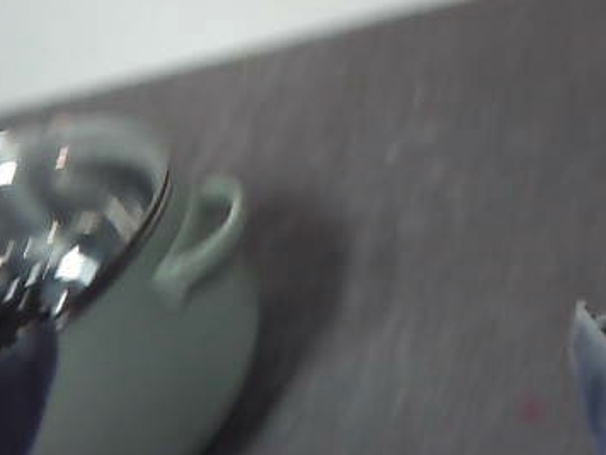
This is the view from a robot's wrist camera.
Question: Need depth of pixel (327, 394) from the camera. Give it in millimeters.
Answer: Roughly 429 millimetres from the viewpoint.

Question: Looking at this photo, what's the depth of pixel (91, 91)? Give it in millimeters.
Answer: The camera is 929 millimetres from pixel (91, 91).

Question: From the camera, how far is pixel (218, 399)? Give it in millimeters.
Answer: 403 millimetres, roughly.

Question: Estimate how far from the lens pixel (7, 266) is. Give it in millimeters.
Answer: Around 434 millimetres.

Question: Can you tell how far pixel (310, 7) is from the camera? Give it in millimeters.
Answer: Approximately 806 millimetres.

Question: So is pixel (426, 116) further from the camera than 310 millimetres, would you say? (Y/N)
Answer: Y

Question: Where along the depth axis is pixel (591, 33), counting from the camera? Give it in millimeters.
Answer: That's 613 millimetres.

